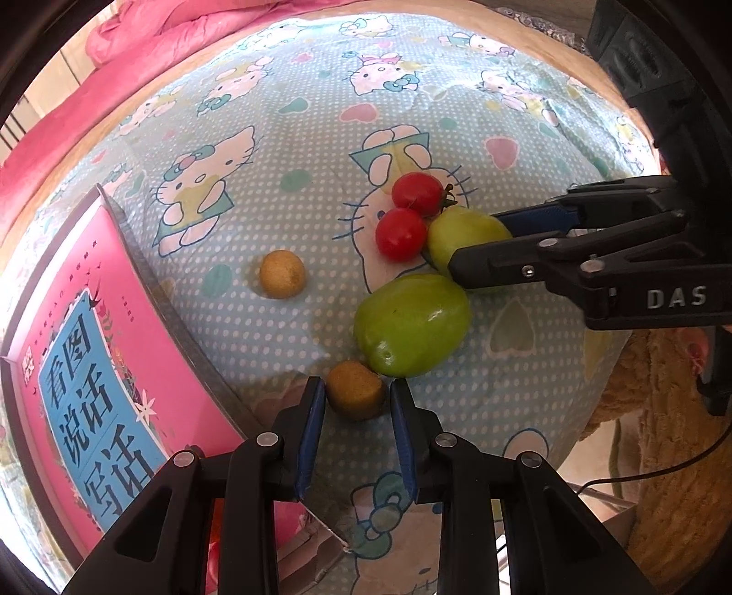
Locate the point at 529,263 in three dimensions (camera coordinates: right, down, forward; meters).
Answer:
(0.061, -0.018, 0.087)

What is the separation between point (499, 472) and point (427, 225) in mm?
128

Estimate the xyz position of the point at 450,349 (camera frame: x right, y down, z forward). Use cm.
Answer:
(3.8, 1.5, 11.5)

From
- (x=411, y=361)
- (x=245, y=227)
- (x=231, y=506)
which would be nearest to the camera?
(x=231, y=506)

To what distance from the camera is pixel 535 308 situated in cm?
13.4

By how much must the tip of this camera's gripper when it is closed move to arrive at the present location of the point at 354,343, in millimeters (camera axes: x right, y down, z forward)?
(-3, -20, 6)

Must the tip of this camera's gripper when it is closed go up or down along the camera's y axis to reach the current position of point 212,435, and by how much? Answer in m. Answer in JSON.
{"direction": "down", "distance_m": 0.024}

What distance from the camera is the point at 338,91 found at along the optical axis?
0.672ft

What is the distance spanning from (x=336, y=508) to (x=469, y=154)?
0.776ft

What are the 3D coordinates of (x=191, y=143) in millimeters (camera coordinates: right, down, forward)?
(-159, -160, 194)

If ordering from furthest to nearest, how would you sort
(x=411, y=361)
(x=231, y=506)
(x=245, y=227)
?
(x=245, y=227), (x=411, y=361), (x=231, y=506)

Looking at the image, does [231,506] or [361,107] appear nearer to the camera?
[231,506]

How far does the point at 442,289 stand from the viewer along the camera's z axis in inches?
4.47

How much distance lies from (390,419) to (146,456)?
0.138 m

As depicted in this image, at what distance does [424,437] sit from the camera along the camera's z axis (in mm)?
80

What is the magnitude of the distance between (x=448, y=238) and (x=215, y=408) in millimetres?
140

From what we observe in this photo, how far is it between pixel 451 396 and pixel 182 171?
25.5cm

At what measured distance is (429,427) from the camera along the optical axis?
0.280 ft

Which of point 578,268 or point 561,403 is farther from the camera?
point 561,403

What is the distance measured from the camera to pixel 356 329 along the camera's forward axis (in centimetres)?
11.9

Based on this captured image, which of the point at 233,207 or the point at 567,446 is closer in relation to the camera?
the point at 567,446

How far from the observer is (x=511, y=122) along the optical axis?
0.180 metres

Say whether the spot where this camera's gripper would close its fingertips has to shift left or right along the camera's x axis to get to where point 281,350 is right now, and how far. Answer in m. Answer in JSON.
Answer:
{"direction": "left", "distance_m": 0.039}

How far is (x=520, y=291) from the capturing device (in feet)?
0.453

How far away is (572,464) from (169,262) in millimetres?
277

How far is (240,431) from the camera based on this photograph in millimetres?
99

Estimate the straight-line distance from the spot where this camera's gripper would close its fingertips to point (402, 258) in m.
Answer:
0.068
